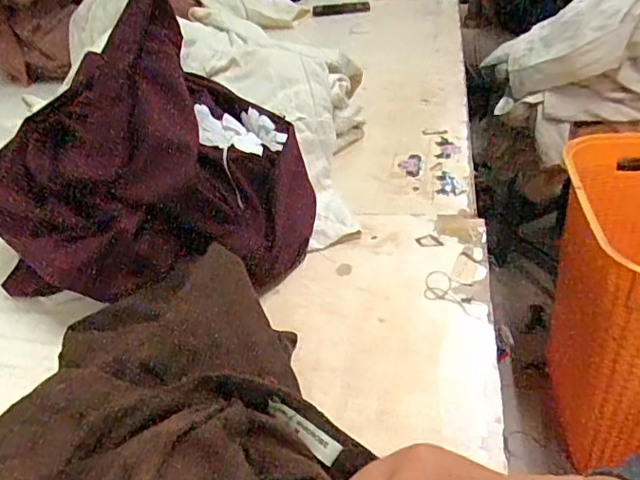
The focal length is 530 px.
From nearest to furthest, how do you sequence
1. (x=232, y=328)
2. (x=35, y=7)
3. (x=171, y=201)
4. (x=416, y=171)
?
(x=232, y=328), (x=171, y=201), (x=416, y=171), (x=35, y=7)

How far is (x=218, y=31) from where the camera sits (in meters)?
0.785

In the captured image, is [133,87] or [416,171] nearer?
[133,87]

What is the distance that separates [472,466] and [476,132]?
127.6 cm

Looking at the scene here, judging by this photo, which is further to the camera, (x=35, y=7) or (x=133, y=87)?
(x=35, y=7)

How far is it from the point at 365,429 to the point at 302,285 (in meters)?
0.184

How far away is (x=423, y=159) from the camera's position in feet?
2.531

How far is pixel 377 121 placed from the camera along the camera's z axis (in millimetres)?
903

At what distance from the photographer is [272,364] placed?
45.1cm

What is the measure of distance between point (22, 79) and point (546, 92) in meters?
1.187

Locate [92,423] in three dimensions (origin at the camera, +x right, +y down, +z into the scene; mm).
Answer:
(-154, 124, 363)

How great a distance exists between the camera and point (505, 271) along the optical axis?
1664 millimetres

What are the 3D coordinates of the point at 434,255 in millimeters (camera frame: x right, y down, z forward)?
(126, 17, 590)

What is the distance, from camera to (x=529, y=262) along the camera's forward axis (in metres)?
1.637

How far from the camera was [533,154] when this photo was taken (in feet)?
4.316

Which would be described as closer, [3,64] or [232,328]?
[232,328]

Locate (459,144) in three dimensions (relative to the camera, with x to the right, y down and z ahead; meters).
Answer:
(0.209, -0.143, 0.799)

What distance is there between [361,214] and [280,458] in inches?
15.07

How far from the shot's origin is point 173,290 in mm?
495

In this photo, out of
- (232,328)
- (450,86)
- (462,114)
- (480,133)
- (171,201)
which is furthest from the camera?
(480,133)

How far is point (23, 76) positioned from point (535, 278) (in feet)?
4.963

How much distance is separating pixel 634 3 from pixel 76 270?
118.9 centimetres

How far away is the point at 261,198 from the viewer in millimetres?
602
